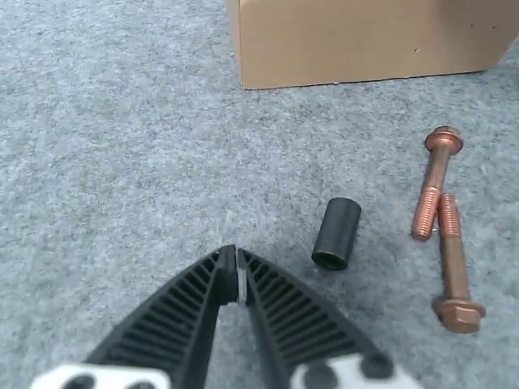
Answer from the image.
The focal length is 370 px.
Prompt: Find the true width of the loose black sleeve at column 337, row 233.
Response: 18 mm

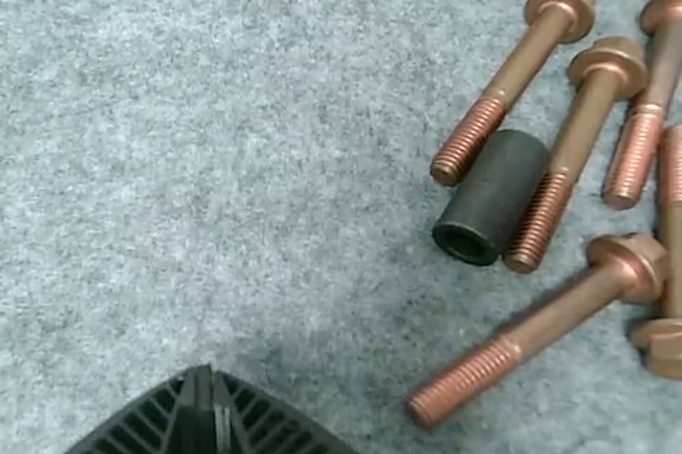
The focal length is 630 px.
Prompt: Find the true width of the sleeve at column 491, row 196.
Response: 18 mm

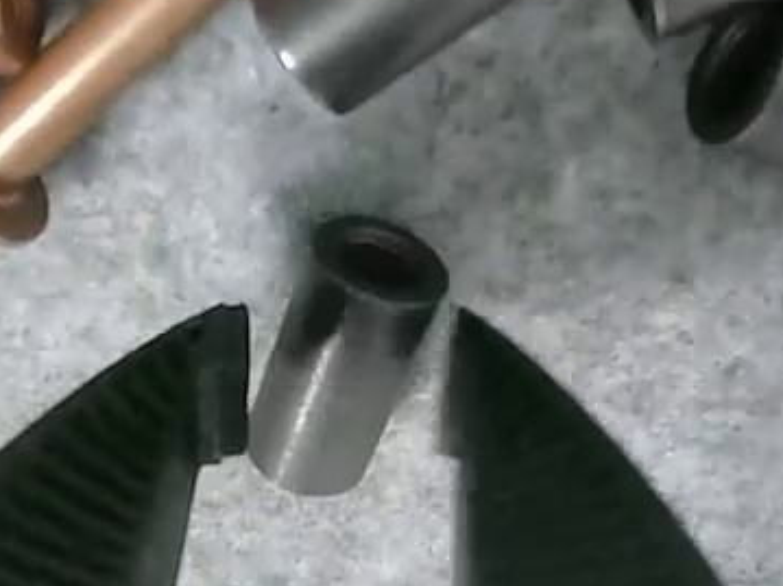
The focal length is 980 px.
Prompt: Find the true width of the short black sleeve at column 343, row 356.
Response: 17 mm

